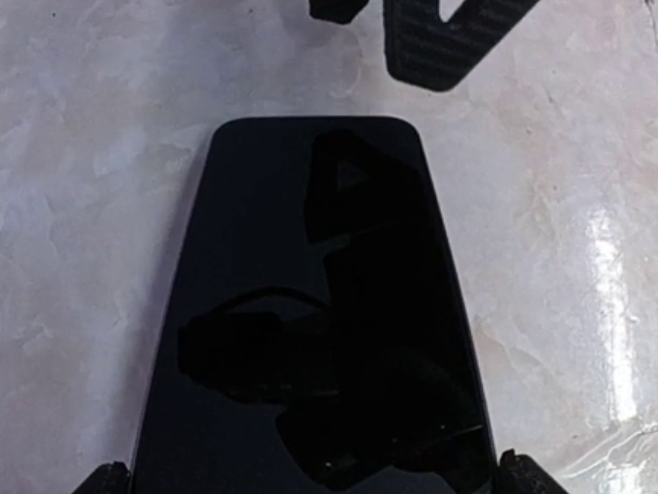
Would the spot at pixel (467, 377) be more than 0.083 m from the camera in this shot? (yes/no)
Yes.
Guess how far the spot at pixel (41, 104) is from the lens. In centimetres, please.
The camera is 21.5 cm from the spot at pixel (41, 104).
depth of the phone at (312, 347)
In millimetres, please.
Its depth is about 116 mm.
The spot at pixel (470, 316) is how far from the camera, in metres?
Somewhere near 0.167 m.
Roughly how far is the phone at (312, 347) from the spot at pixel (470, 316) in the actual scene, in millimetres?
About 70 mm apart.
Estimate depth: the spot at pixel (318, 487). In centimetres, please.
About 9.3 cm from the camera.
